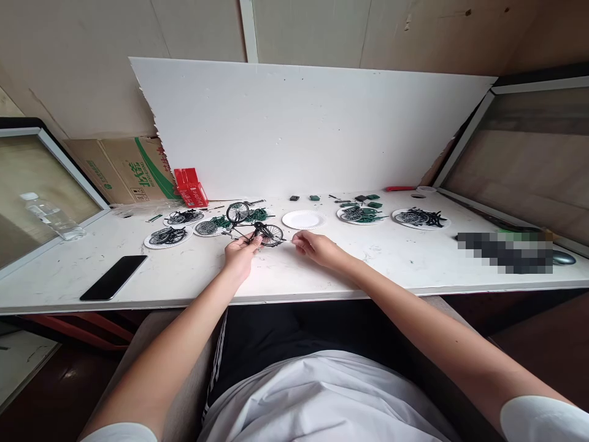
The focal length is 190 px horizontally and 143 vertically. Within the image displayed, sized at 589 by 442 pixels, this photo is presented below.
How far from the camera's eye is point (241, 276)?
0.398 m

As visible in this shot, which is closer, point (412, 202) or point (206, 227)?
point (206, 227)

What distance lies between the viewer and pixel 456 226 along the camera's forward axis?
661 mm

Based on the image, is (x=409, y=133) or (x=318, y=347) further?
(x=409, y=133)

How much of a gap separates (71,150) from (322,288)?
1.092 meters

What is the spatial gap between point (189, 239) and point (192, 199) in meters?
0.284

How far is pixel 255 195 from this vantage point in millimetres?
870

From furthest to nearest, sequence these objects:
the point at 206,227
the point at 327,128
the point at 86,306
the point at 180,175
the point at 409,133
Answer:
the point at 409,133 > the point at 327,128 > the point at 180,175 > the point at 206,227 > the point at 86,306

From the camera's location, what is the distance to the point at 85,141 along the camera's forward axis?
24.25 inches

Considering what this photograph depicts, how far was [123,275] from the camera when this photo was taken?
437 mm

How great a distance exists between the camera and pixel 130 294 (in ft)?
1.273

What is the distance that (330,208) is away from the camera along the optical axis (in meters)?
0.756

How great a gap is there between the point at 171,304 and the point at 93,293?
0.191 metres

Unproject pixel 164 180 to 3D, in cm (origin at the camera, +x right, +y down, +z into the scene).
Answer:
(-54.7, -22.5, 74.3)

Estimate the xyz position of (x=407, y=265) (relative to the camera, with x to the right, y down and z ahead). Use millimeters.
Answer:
(257, 139, 491)

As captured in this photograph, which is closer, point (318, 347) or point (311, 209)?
point (318, 347)

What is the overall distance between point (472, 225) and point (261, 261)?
2.171 feet

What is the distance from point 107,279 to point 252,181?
2.364 ft

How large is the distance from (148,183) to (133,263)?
49.2 centimetres

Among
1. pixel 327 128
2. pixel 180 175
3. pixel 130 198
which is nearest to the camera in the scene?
pixel 180 175

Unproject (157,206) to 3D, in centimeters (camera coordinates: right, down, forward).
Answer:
(-54.0, -7.8, 69.4)

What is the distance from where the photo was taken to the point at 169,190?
773 millimetres

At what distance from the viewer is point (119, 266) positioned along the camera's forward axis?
1.540 feet
